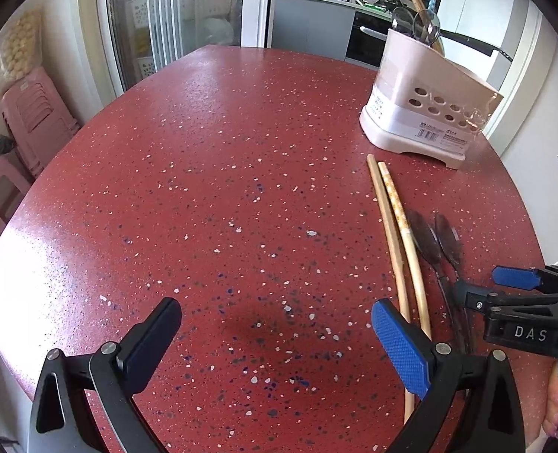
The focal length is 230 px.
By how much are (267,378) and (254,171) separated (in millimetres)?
153

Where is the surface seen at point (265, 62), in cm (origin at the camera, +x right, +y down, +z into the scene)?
(-2.5, -32.4, 36.9)

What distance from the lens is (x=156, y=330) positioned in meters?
0.077

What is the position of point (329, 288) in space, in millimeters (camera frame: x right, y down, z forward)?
(32, 39, 138)

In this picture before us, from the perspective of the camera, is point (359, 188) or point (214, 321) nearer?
point (214, 321)

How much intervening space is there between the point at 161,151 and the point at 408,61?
0.819 feet

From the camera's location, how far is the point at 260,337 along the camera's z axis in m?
0.118

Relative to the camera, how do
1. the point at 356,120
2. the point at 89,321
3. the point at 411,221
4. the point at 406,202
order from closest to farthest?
the point at 89,321 → the point at 411,221 → the point at 406,202 → the point at 356,120

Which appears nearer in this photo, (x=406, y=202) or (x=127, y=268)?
(x=127, y=268)

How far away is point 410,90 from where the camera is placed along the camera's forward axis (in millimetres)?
164

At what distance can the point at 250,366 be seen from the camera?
4.27 inches

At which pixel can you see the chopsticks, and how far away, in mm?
(405, 232), 160 mm

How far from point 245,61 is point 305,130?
27.9 centimetres

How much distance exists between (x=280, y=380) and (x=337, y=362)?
0.113 ft

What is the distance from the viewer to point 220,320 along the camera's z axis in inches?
4.79

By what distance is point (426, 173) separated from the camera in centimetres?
21.7

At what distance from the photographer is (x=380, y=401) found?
0.098m

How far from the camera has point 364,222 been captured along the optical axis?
0.553 ft
